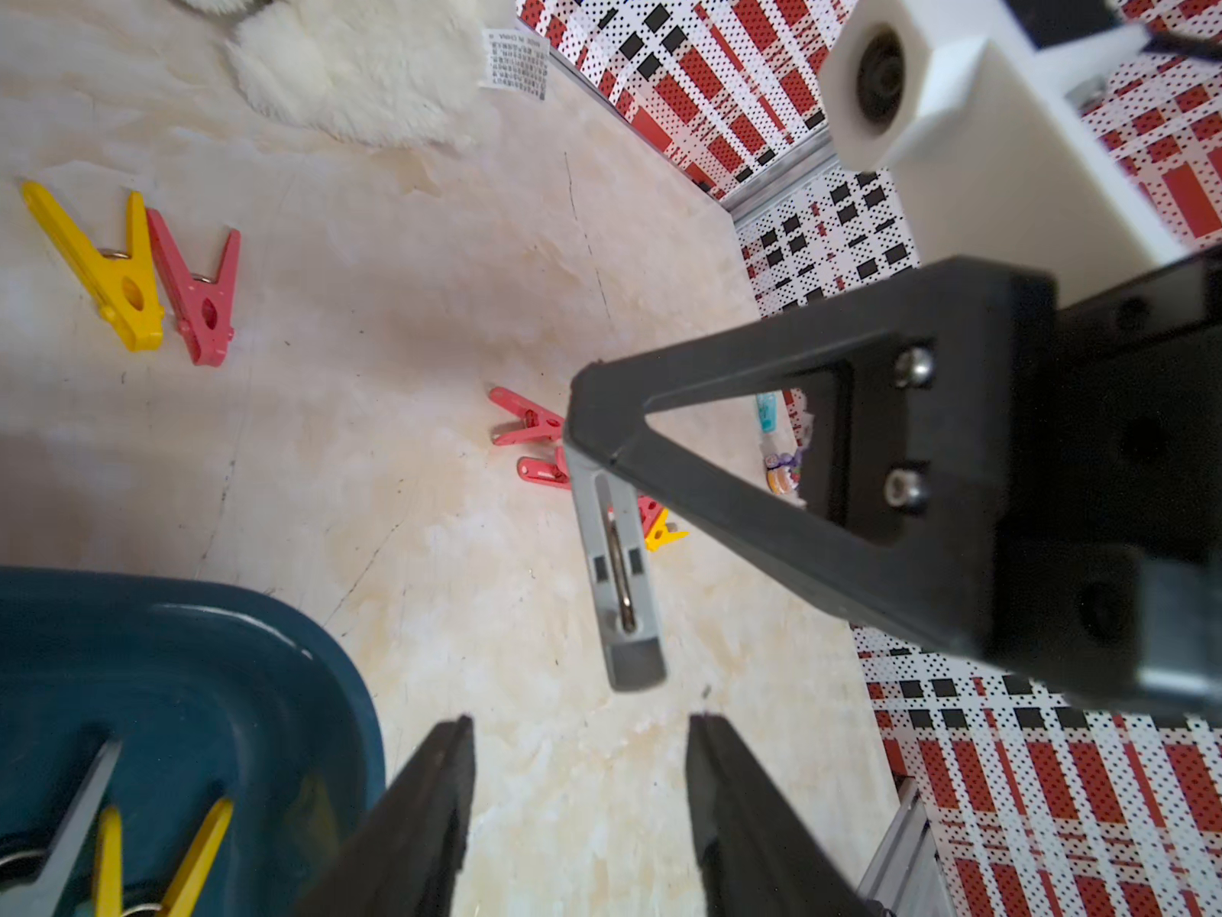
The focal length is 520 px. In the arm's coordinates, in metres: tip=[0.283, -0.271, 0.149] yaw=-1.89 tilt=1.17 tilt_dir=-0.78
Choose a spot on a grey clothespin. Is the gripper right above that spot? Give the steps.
Grey clothespin: pixel (619, 571)
Going straight down, the gripper lands at: (390, 747)
Offset right in the picture ≈ -0.002 m
Offset up in the picture ≈ 0.028 m
Picture right, in the arm's axes = (cos(yaw), sin(yaw)) = (cos(-1.89), sin(-1.89)) = (-0.314, -0.949)
Picture up, in the arm's axes = (-sin(yaw), cos(yaw)) = (0.949, -0.314)
Move = offset right × picture right + offset up × picture up = -0.002 × (-0.314, -0.949) + 0.028 × (0.949, -0.314) = (0.027, -0.007) m
New position = tip + move = (0.283, -0.271) + (0.027, -0.007) = (0.310, -0.278) m
Length of the move = √(0.027² + (-0.007)²) = 0.028 m
Lined up (within 0.02 m)? 0.028 ≥ 0.02, so no
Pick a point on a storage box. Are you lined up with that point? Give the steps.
Storage box: pixel (155, 675)
Going straight down, the gripper lands at: (390, 747)
Offset right in the picture ≈ -0.049 m
Offset up in the picture ≈ 0.018 m
Picture right, in the arm's axes = (cos(yaw), sin(yaw)) = (cos(-1.89), sin(-1.89)) = (-0.314, -0.949)
Picture up, in the arm's axes = (-sin(yaw), cos(yaw)) = (0.949, -0.314)
Move = offset right × picture right + offset up × picture up = -0.049 × (-0.314, -0.949) + 0.018 × (0.949, -0.314) = (0.032, 0.041) m
New position = tip + move = (0.283, -0.271) + (0.032, 0.041) = (0.315, -0.230) m
Length of the move = √(0.032² + 0.041²) = 0.052 m
Lined up (within 0.02 m)? 0.052 ≥ 0.02, so no
